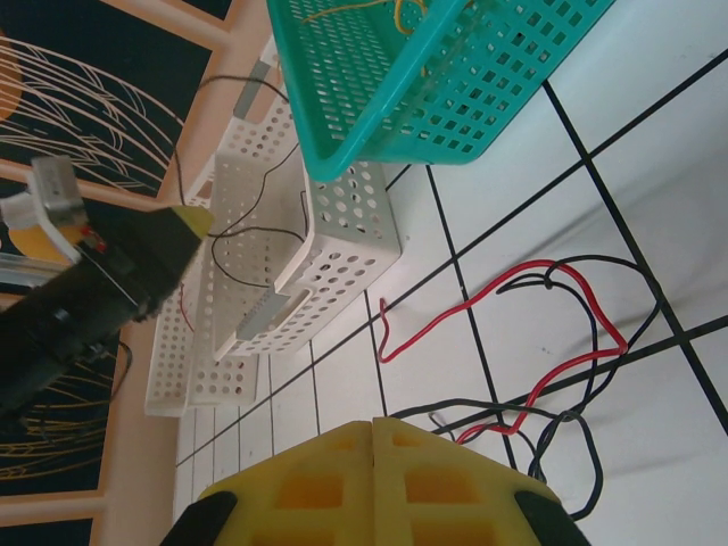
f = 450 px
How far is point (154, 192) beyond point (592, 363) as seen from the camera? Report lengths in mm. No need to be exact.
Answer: About 555 mm.
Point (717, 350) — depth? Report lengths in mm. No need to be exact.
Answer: I'd say 169 mm.
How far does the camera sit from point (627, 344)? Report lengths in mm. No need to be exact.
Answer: 196 mm or so.
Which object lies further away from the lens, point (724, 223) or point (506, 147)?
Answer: Point (506, 147).
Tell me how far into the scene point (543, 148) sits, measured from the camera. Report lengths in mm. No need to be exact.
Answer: It's 253 mm away.
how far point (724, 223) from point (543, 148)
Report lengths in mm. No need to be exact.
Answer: Roughly 102 mm.
